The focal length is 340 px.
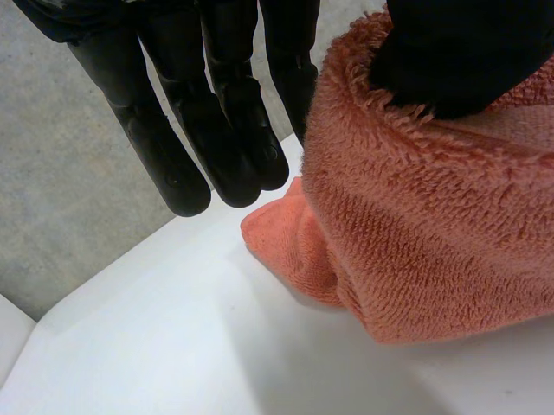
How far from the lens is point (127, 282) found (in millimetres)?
491

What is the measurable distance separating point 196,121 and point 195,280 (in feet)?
0.917

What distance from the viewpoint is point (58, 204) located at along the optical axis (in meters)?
0.572

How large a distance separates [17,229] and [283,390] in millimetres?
569

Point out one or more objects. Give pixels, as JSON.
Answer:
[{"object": "towel", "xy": [433, 225]}]

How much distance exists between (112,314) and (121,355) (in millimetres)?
110

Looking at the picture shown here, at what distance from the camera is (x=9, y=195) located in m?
0.544

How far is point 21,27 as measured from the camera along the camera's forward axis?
19.60 inches

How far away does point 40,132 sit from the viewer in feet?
1.764

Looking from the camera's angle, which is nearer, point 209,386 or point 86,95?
point 209,386

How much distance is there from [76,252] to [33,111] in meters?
0.242

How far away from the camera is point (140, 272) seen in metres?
0.496

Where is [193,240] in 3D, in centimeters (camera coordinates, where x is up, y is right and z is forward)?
(-4.3, -12.0, 48.5)

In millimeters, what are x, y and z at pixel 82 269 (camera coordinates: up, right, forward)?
(-107, -353, 611)

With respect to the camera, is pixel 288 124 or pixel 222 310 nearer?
pixel 222 310

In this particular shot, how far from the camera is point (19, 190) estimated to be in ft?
1.796

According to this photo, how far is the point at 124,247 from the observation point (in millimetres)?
625

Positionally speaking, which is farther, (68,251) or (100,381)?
(68,251)
